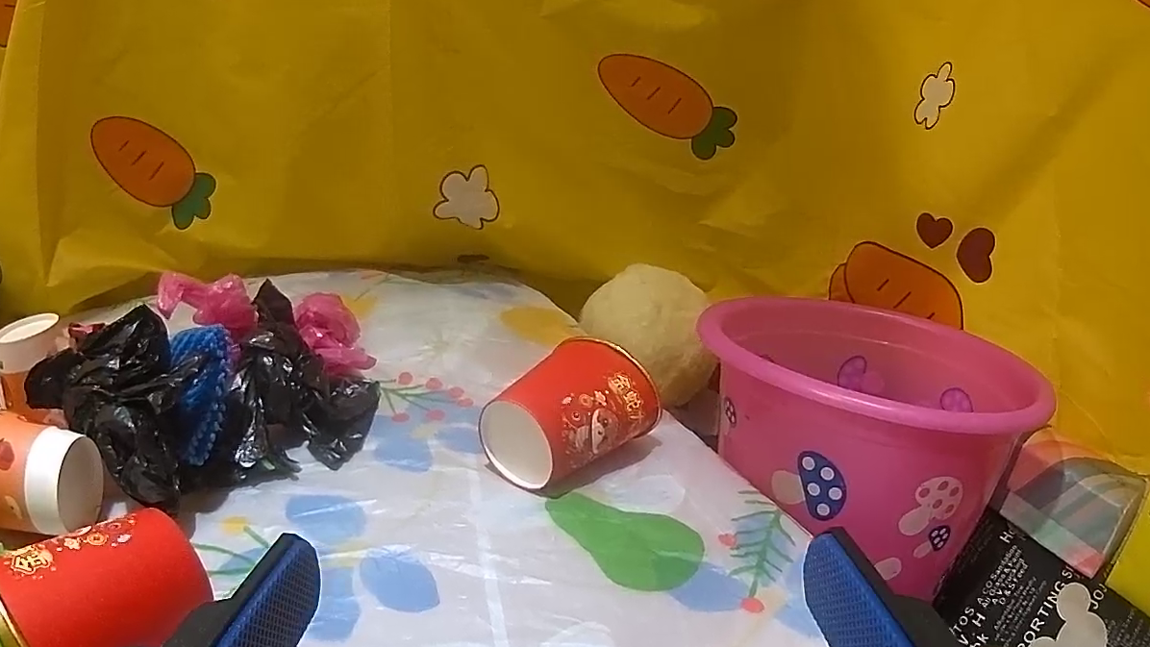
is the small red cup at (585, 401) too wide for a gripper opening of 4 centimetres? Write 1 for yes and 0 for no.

1

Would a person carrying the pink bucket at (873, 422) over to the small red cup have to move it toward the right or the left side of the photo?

left

